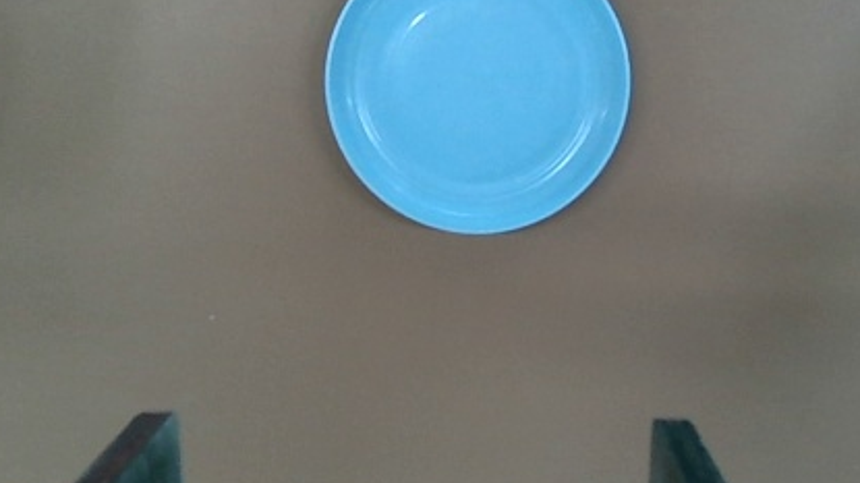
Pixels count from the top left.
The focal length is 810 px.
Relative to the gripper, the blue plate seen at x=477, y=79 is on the right.
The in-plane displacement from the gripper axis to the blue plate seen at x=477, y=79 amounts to 1.6 cm right and 6.0 cm up.
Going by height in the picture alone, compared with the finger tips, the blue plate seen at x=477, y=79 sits higher.
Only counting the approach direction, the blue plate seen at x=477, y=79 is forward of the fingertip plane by 38.9 cm.
